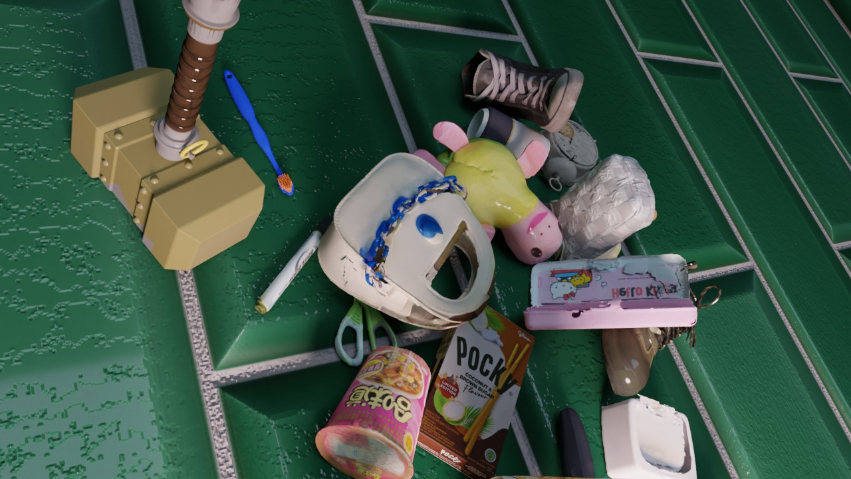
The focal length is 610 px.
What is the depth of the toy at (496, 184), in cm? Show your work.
Edges: (436, 124), (554, 254)
Physical span parallel to the image plane ≈ 23.6 cm
Apparent span = √((554 - 436)² + (254 - 124)²) = 176 px
Distance = focal length · physical span / apparent span = 610 · 23.6 / 176 = 81.8 cm
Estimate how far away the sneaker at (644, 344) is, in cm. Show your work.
Edges: (601, 346), (721, 294)
Physical span parallel to the image plane ≈ 17.4 cm
Apparent span = √((721 - 601)² + (346 - 294)²) = 131 px
Distance = focal length · physical span / apparent span = 610 · 17.4 / 131 = 81.0 cm
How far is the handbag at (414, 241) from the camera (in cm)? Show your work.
Edges: (335, 208), (493, 287)
Physical span parallel to the image plane ≈ 20.0 cm
Apparent span = √((493 - 335)² + (287 - 208)²) = 177 px
Distance = focal length · physical span / apparent span = 610 · 20.0 / 177 = 68.9 cm
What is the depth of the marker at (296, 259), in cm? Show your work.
Edges: (331, 220), (257, 312)
Physical span parallel to the image plane ≈ 13.1 cm
Apparent span = √((331 - 257)² + (312 - 220)²) = 118 px
Distance = focal length · physical span / apparent span = 610 · 13.1 / 118 = 67.7 cm
